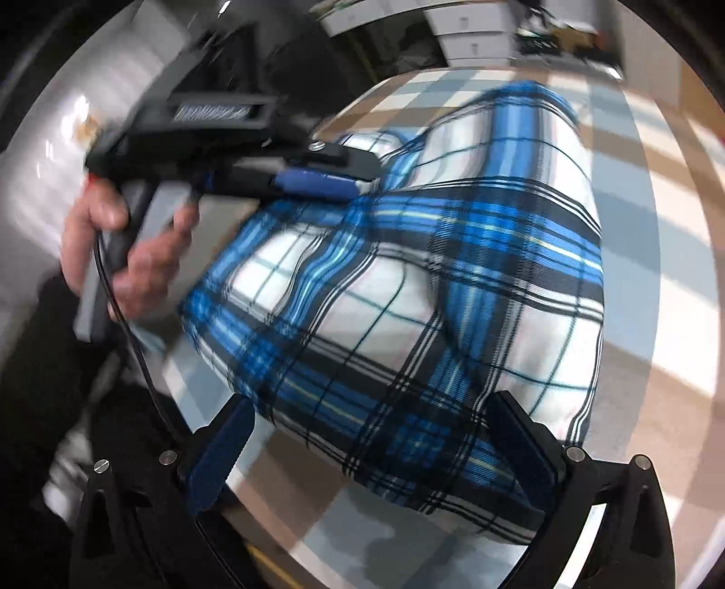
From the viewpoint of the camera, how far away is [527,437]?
0.07 meters

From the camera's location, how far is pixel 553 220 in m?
0.10

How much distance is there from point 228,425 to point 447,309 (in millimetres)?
98

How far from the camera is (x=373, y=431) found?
11.5 centimetres

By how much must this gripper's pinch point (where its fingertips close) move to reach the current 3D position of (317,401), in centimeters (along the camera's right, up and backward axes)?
(-2.6, -0.6, 0.0)

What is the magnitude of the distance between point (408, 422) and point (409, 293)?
0.06 metres

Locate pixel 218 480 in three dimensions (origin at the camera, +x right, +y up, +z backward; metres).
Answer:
(-0.047, -0.052, -0.067)

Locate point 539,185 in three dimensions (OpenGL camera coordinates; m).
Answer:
(0.078, 0.059, -0.102)

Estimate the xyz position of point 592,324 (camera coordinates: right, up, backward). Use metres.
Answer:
(0.095, -0.005, -0.092)

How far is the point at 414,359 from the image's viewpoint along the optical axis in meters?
0.12

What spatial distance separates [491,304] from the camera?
10.5 cm

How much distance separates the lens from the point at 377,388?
0.404 feet

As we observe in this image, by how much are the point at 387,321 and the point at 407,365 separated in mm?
23

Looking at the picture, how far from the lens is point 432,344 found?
0.12 metres

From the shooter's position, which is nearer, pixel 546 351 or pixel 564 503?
pixel 564 503

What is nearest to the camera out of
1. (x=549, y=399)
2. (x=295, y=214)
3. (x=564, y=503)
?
(x=564, y=503)

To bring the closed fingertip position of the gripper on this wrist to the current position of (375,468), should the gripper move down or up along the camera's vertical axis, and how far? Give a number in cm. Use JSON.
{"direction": "down", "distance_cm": 3.1}

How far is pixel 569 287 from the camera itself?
94 millimetres

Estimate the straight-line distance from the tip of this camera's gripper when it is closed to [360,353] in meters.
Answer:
0.02

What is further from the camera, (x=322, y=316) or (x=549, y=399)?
(x=322, y=316)

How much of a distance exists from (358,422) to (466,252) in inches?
3.50

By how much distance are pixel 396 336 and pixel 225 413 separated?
0.264ft

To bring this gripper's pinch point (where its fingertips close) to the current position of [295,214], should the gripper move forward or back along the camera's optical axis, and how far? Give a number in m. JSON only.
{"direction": "forward", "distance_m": 0.055}

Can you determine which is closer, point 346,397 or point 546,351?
point 546,351

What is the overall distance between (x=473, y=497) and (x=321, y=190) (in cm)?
17.8

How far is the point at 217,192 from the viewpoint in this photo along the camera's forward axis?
16.7 centimetres

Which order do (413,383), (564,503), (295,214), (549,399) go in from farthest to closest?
(295,214) → (413,383) → (549,399) → (564,503)
